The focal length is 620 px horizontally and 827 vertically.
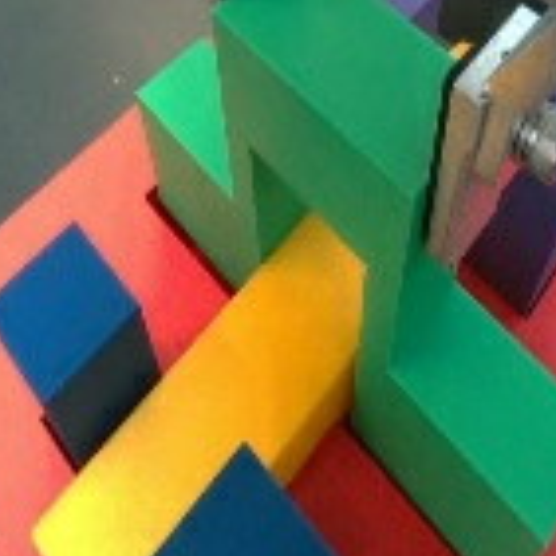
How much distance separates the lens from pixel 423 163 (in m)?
0.12

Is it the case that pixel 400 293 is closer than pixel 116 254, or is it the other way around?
pixel 400 293

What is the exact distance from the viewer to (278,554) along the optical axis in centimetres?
13.5

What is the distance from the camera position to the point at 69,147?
32.9 cm

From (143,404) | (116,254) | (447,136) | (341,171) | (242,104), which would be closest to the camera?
(447,136)

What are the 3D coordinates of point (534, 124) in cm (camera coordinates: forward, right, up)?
(10.6, 4.6, 2.1)

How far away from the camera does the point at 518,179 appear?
7.37 inches

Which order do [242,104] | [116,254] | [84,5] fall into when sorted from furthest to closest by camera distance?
[84,5], [116,254], [242,104]

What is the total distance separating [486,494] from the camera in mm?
157

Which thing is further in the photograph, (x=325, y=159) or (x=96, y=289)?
(x=96, y=289)

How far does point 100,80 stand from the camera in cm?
34.8

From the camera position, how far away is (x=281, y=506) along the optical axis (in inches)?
5.48

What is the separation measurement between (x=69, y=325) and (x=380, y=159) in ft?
0.28

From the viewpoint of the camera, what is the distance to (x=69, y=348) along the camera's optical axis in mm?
158

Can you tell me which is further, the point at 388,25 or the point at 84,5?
the point at 84,5

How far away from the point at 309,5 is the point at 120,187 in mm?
125

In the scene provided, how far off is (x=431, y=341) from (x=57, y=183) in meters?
0.16

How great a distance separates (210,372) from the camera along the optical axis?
184 mm

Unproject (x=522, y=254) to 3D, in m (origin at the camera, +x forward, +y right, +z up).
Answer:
(0.201, 0.082, 0.006)

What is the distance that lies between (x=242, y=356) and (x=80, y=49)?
0.23 m

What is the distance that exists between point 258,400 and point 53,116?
218mm

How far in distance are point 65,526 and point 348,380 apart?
0.282ft

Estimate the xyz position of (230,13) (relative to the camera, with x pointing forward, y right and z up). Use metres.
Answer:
(0.148, -0.011, 0.048)
